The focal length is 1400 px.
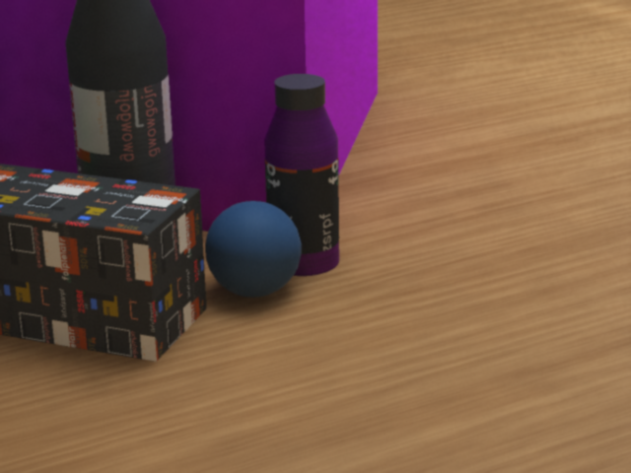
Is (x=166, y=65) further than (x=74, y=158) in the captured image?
No

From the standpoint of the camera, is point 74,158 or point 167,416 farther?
point 74,158

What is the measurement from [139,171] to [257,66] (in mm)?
99

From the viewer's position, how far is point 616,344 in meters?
0.77

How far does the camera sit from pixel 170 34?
872 millimetres

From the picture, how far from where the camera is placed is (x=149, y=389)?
29.02 inches

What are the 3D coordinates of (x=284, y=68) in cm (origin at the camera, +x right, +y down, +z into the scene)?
(-1.9, -10.4, 86.6)

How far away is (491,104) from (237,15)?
346 mm

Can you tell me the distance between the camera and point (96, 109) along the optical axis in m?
0.83

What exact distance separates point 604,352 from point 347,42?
0.35 m

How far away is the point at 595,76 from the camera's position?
1208 millimetres

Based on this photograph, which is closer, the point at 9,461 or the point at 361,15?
the point at 9,461

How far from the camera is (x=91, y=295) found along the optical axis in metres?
0.76

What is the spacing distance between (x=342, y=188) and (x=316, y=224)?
14.4 cm

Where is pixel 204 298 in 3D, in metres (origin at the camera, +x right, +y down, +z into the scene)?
(-0.064, 0.036, 0.814)

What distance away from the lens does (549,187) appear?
98.1 cm

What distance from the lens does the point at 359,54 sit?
3.506 ft
